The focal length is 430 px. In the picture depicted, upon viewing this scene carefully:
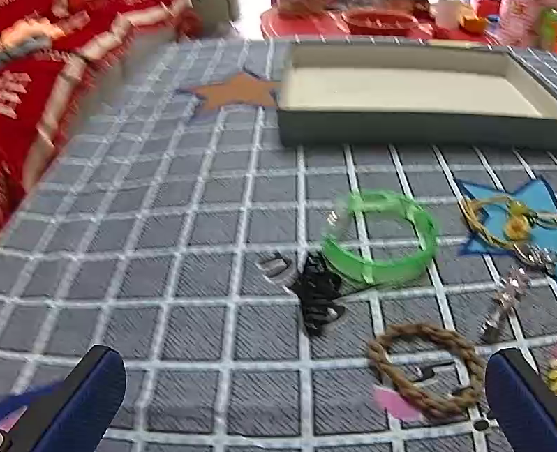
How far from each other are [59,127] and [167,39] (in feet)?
4.091

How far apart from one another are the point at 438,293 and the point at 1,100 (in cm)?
108.5

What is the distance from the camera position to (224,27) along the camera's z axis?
258.6 centimetres

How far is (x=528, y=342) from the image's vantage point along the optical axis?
0.200m

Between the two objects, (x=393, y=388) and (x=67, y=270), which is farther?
(x=67, y=270)

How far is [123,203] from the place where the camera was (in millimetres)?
325

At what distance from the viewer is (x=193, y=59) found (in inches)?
23.31

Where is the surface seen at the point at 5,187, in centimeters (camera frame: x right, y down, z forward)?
(-61.4, -8.5, 82.8)

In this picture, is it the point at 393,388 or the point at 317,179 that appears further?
the point at 317,179

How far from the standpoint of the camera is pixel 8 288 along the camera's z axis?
25.6cm

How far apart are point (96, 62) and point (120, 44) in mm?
221

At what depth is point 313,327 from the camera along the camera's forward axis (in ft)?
0.729

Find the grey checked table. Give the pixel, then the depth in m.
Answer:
(194, 237), 0.286 m

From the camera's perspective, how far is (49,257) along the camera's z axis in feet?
0.924

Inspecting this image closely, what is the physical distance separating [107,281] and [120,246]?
3.3 cm

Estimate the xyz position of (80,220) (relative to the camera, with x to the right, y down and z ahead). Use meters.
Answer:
(-0.155, -0.005, 0.313)

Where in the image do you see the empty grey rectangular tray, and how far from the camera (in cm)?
[428,133], 35.0 cm

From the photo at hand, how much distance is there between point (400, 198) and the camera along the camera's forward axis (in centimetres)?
30.1

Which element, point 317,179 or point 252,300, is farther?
point 317,179
